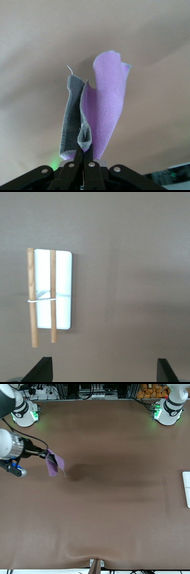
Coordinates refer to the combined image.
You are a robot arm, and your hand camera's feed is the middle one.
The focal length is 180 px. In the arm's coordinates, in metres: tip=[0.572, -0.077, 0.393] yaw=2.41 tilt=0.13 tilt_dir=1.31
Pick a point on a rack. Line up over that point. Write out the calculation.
Rack: at (62, 290)
Where the gripper would land: (105, 295)
Gap right in the image ≈ -0.127 m
Gap up in the image ≈ 0.019 m
Image right, in the arm's axes = (cos(yaw), sin(yaw)) = (cos(2.41), sin(2.41)) = (-0.744, 0.668)
Image up, in the arm's axes = (-sin(yaw), cos(yaw)) = (-0.668, -0.744)
Move = gap right × image right + gap up × image up = -0.127 × (-0.744, 0.668) + 0.019 × (-0.668, -0.744) = (0.082, -0.099) m
New position = tip + move = (0.572, -0.077) + (0.082, -0.099) = (0.654, -0.176) m
Distance to move = √(0.082² + (-0.099)²) = 0.129 m
Lined up before the move (within 0.02 m)? 0.129 ≥ 0.02, so no
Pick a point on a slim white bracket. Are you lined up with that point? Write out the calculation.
Slim white bracket: at (41, 299)
Where the gripper would land: (105, 295)
Gap right in the image ≈ -0.151 m
Gap up in the image ≈ 0.015 m, after correcting for the viewing angle (in raw pixels, the point is below the landing spot)
Image right, in the arm's axes = (cos(yaw), sin(yaw)) = (cos(2.41), sin(2.41)) = (-0.744, 0.668)
Image up, in the arm's axes = (-sin(yaw), cos(yaw)) = (-0.668, -0.744)
Move = gap right × image right + gap up × image up = -0.151 × (-0.744, 0.668) + 0.015 × (-0.668, -0.744) = (0.102, -0.112) m
New position = tip + move = (0.572, -0.077) + (0.102, -0.112) = (0.674, -0.189) m
Distance to move = √(0.102² + (-0.112)²) = 0.151 m
Lined up (within 0.02 m)? 0.151 ≥ 0.02, so no
